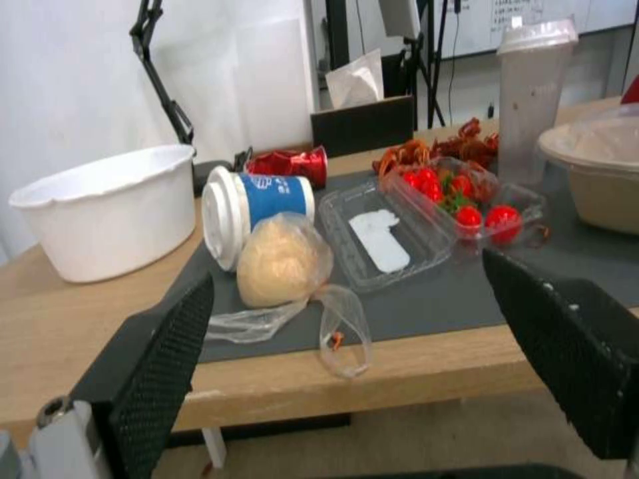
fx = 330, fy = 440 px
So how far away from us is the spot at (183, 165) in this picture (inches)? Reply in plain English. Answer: The z-distance from the camera to the spot at (183, 165) is 17.6 in.
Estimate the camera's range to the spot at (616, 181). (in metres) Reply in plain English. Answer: Relative to the camera, the spot at (616, 181) sits at a depth of 0.286 m.
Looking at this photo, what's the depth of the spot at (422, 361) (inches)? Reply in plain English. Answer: From the viewpoint of this photo, the spot at (422, 361) is 9.1 in away.
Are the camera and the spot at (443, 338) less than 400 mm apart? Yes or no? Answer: yes
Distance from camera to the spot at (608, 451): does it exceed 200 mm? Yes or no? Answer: no
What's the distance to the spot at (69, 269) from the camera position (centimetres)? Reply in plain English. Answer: Looking through the camera, the spot at (69, 269) is about 41.1 cm away.
